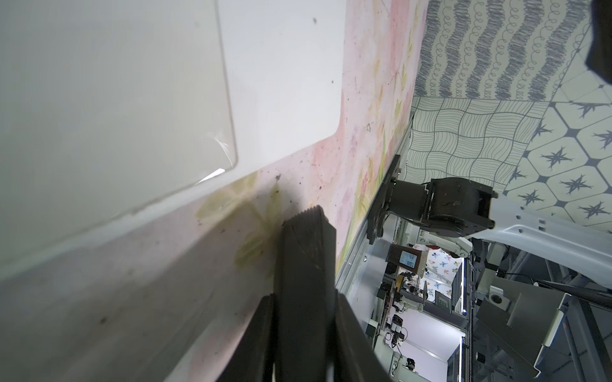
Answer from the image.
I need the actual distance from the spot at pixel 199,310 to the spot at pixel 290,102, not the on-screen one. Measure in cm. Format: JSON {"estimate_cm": 8.7}
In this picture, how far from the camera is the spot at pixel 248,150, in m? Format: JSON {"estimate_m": 0.076}
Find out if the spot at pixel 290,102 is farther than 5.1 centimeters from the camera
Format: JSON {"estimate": true}
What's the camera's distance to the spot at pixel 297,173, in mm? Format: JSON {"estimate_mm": 128}
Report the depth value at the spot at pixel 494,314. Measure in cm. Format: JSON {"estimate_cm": 70.6}
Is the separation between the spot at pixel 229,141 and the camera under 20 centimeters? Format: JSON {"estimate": true}
